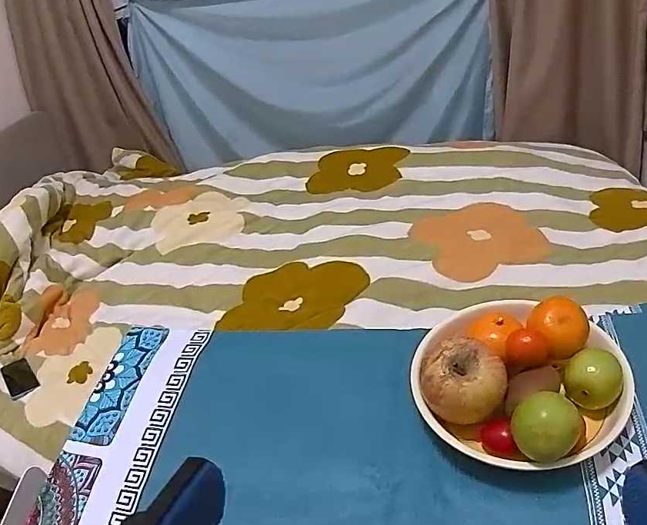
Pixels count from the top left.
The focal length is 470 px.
**How far off is the spot at (89, 92) from whoever took this picture?**
Roughly 1627 millimetres from the viewpoint.

**Is the spot at (195, 146) more in the foreground than the spot at (34, 331)? Answer yes or no.**
no

**Along the viewing direction, how far away is the spot at (577, 500)?**
It's 292 millimetres away.

